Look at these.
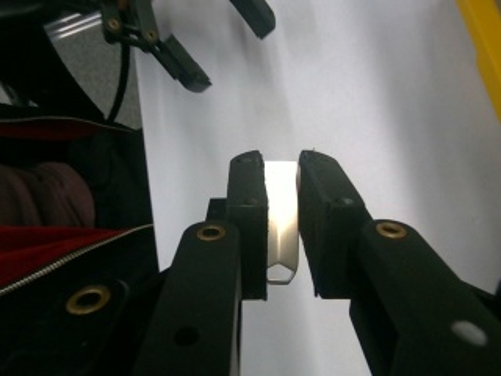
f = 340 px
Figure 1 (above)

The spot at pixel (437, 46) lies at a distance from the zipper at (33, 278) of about 35.6 centimeters.
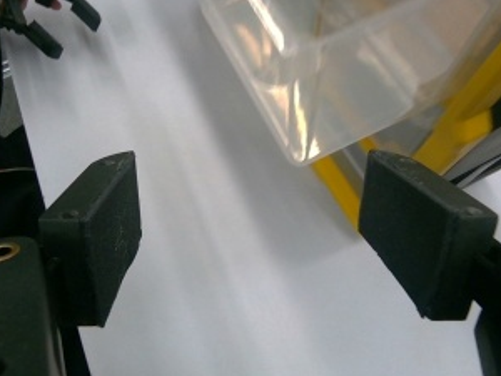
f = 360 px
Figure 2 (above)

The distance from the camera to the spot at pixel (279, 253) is 36.5 centimeters.
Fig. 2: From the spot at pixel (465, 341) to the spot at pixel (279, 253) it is 17.5 centimeters.
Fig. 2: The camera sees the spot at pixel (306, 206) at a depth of 38.2 centimeters.
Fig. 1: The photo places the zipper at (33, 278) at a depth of 24.8 centimeters.
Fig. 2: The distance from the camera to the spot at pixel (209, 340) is 33.5 centimeters.
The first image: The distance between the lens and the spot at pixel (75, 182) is 35.7 centimeters.
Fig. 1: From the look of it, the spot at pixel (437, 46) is 26.8 centimeters from the camera.
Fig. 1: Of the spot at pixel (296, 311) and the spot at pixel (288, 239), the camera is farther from the spot at pixel (296, 311).
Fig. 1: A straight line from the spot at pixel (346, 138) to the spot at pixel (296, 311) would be 14.0 centimeters long.
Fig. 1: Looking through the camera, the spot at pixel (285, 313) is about 25.8 centimeters away.
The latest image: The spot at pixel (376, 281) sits 34.9 centimeters from the camera.
